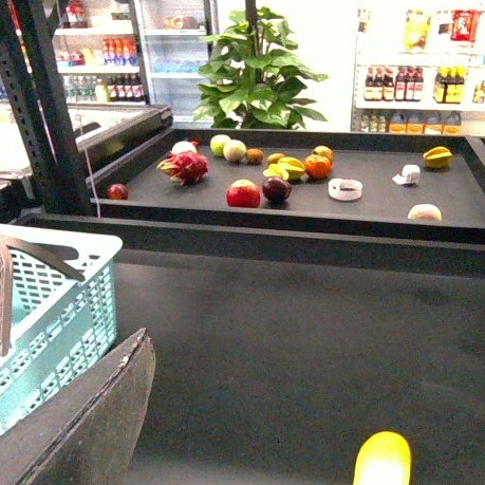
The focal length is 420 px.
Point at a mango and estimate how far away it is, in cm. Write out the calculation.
Position in the image: (381, 463)
Edges: (355, 461), (411, 461)
Apparent size = 411 - 355 = 56 px
Real size ≈ 6.6 cm
Depth = focal length * real size / apparent size = 420 * 6.6 / 56 = 49.5 cm
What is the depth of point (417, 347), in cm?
70.6
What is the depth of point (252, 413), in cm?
60.2
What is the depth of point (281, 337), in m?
0.733
